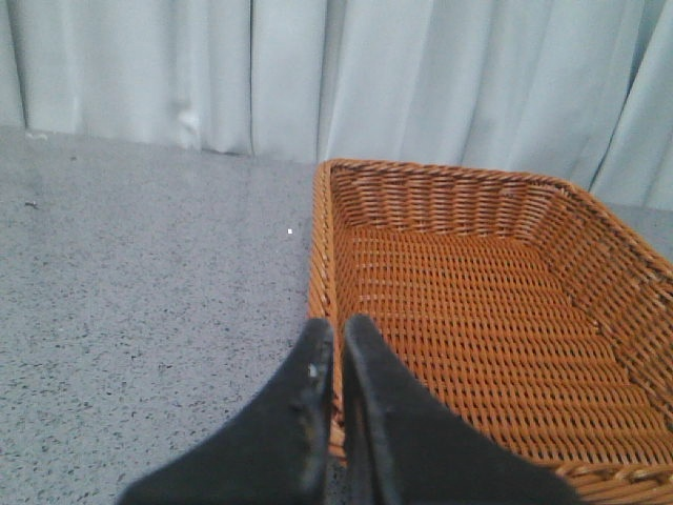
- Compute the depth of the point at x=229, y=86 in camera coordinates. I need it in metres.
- around 0.607 metres
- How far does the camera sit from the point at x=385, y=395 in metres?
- around 0.077 metres
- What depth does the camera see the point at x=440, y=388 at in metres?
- around 0.297 metres
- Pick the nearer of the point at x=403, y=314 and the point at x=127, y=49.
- the point at x=403, y=314
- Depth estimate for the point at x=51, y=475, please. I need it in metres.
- around 0.234 metres
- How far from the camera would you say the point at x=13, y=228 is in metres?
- around 0.425 metres
